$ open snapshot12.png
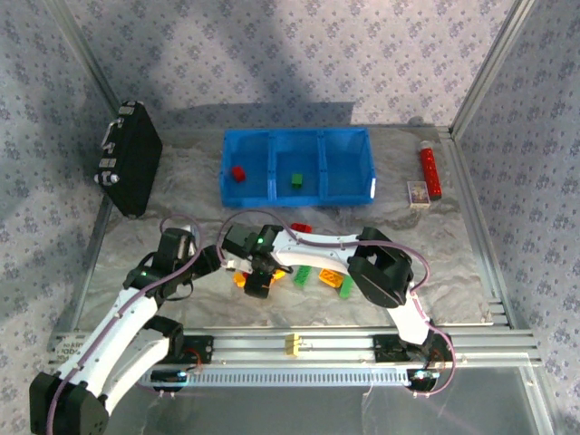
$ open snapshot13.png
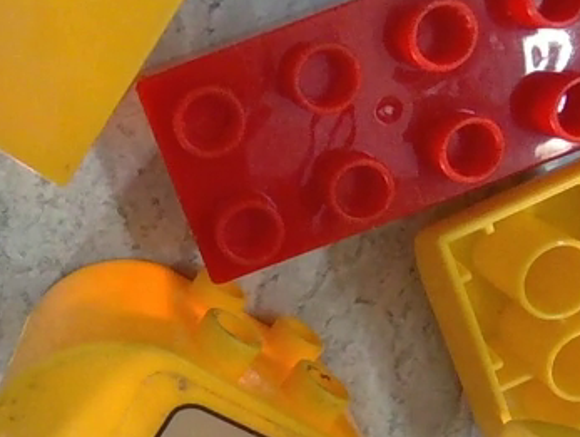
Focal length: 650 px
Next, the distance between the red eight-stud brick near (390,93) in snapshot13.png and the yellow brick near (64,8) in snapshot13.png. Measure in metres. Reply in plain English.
0.043 m
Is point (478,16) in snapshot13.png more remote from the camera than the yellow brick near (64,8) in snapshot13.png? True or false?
True.
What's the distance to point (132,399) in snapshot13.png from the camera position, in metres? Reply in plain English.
The depth is 0.082 m.
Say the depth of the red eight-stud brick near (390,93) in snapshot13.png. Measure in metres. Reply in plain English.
It's 0.089 m away.
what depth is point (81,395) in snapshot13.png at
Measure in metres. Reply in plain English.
Close to 0.080 m.
